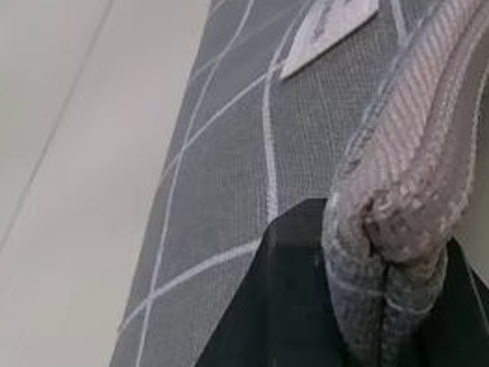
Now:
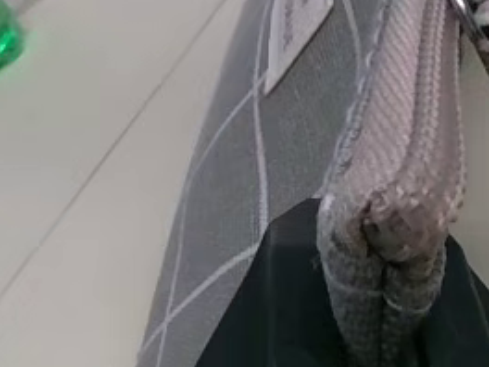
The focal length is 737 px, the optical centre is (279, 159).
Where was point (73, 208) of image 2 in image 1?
[27, 209]
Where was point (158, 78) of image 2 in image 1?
[74, 83]
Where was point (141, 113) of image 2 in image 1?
[67, 115]
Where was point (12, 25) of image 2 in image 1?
out of view
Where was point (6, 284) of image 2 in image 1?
out of view
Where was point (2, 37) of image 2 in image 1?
out of view
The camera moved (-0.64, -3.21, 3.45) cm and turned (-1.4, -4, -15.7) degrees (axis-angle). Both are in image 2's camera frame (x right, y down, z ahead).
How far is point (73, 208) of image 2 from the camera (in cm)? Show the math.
Match in image 1: (27, 209)
Lens distortion: small
Without the rotation = (27, 209) rotated by (1.4, 4, 15.7) degrees = (81, 129)
Shift in y = 129 - 208 = -79 px
Pixels from centre = 129 - 159 = -30 px
Depth = (focal length × move down - pixels from centre × move ahead) / shift = (737 × (-3.21) - (-30) × 3.45) / (-79) = (-2365.77 - (-103.5)) / (-79) = -2262.27 / (-79) = 28.6 cm
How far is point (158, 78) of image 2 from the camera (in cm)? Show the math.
Match in image 1: (74, 83)
Lens distortion: small
Without the rotation = (74, 83) rotated by (1.4, 4, 15.7) degrees = (157, 21)
Shift in y = 21 - 78 = -57 px
Pixels from centre = 21 - 159 = -138 px
Depth = (focal length × move down - pixels from centre × move ahead) / shift = (737 × (-3.21) - (-138) × 3.45) / (-57) = (-2365.77 - (-476.1)) / (-57) = -1889.67 / (-57) = 33.2 cm
